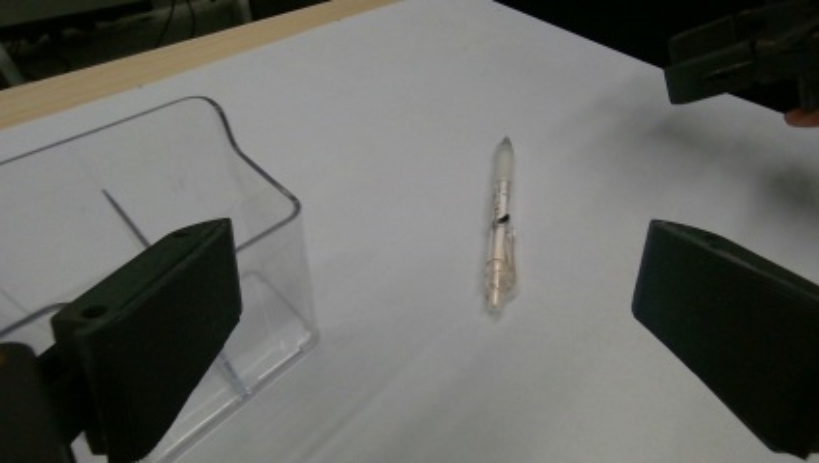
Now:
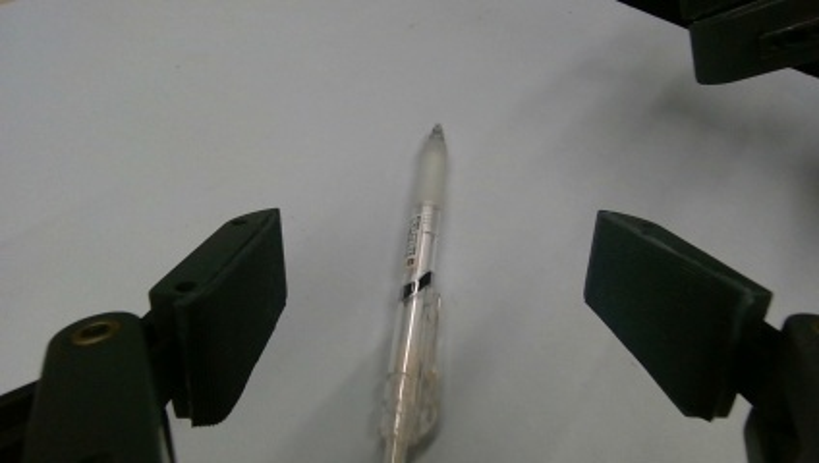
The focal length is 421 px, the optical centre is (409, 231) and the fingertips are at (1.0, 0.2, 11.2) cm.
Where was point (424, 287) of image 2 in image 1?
[505, 222]
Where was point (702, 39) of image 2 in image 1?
[671, 76]
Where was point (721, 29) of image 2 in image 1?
[680, 71]
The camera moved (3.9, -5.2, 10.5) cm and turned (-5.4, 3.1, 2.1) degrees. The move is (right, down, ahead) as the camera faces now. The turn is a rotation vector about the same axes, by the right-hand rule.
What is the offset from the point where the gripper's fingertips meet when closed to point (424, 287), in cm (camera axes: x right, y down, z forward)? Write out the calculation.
In image 1: (505, 222)
Lens distortion: small
Without the rotation = (505, 222) rotated by (5.4, -3.1, -2.1) degrees = (481, 179)
Parallax in y = 179 - 287 = -108 px
Pixels from centre = 179 - 231 = -52 px
Depth = (focal length * move down - pixels from centre * move ahead) / parallax = (421 * (-5.2) - (-52) * 10.5) / (-108) = (-2189.2 - (-546)) / (-108) = -1643.2 / (-108) = 15.2 cm
Right of the camera = (x - centre x) * depth / focal length = (424 - 409) * 15.2 / 421 = 0.5 cm
Down from the camera = (y - centre y) * depth / focal length = (287 - 231) * 15.2 / 421 = 2.0 cm
Offset = (right, down, depth) - fingertips = (0.5, 2.0, 15.2) - (1.0, 0.2, 11.2) = (-0.5, 1.8, 4.0) cm
Between the fingers? no
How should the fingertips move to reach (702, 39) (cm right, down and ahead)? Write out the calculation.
In image 1: (671, 76)
Lens distortion: small
Without the rotation = (671, 76) rotated by (5.4, -3.1, -2.1) degrees = (644, 26)
Parallax in x = 644 - 702 = -58 px
Pixels from centre = 644 - 409 = 235 px
Depth = (focal length * move right - pixels from centre * move ahead) / parallax = (421 * 3.9 - 235 * 10.5) / (-58) = (1641.9 - 2467.5) / (-58) = -825.6 / (-58) = 14.2 cm
Right of the camera: about 10.0 cm
Down from the camera: about -6.6 cm
Offset = (right, down, depth) - fingertips = (10.0, -6.6, 14.2) - (1.0, 0.2, 11.2) = (9.0, -6.8, 3.0) cm
Between the fingers? no
